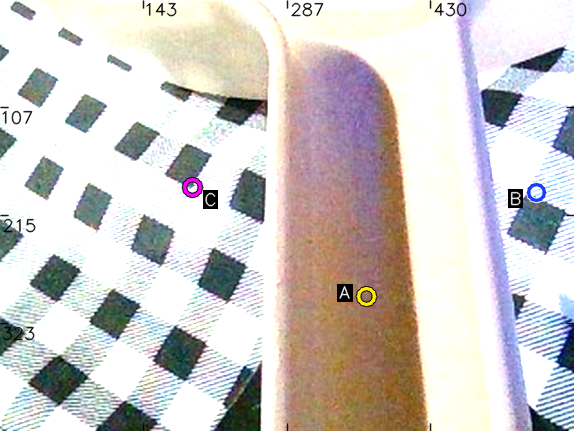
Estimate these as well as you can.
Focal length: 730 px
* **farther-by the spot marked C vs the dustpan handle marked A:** 8.2 centimeters
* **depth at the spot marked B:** 15.3 centimeters
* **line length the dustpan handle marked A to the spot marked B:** 7.4 centimeters
